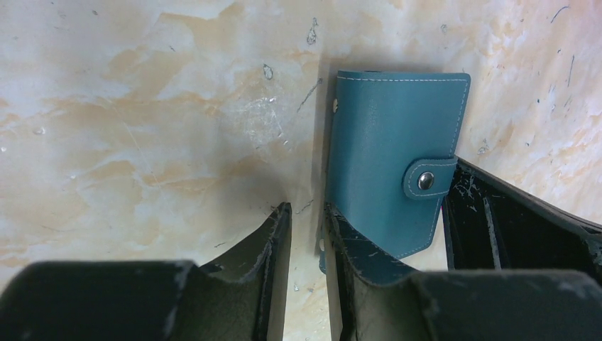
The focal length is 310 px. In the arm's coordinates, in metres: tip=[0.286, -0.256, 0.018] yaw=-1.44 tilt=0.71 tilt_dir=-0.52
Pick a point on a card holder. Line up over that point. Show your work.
Card holder: at (400, 109)
Where the gripper would land: (299, 204)
Error right in the image ≈ 0.039 m
Error up in the image ≈ 0.047 m
Image right, in the arm's axes = (cos(yaw), sin(yaw)) = (cos(-1.44), sin(-1.44)) = (0.130, -0.991)
Image up, in the arm's axes = (-sin(yaw), cos(yaw)) = (0.991, 0.130)
Move = error right × image right + error up × image up = 0.039 × (0.130, -0.991) + 0.047 × (0.991, 0.130) = (0.052, -0.033) m
Goal = tip + move = (0.286, -0.256) + (0.052, -0.033) = (0.338, -0.289) m
Length of the move = √(0.052² + (-0.033)²) = 0.062 m
Lined up before the move (within 0.02 m)? 0.062 ≥ 0.02, so no
